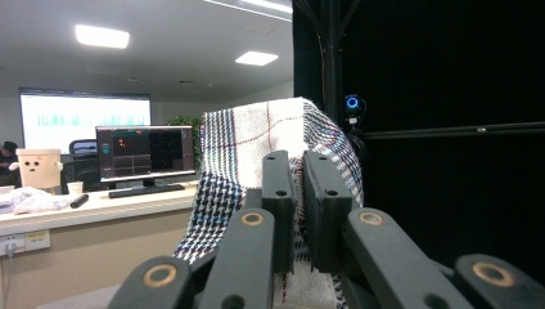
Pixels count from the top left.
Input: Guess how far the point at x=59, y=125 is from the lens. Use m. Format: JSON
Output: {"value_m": 3.923}
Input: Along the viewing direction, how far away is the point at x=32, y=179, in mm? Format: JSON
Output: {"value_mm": 1565}
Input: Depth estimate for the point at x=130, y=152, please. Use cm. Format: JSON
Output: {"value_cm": 179.8}
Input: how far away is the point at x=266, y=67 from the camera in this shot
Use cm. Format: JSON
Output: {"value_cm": 529.3}
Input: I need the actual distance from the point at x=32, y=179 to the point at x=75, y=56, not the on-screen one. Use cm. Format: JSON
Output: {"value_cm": 349.8}
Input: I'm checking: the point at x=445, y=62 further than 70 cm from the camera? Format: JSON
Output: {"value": true}
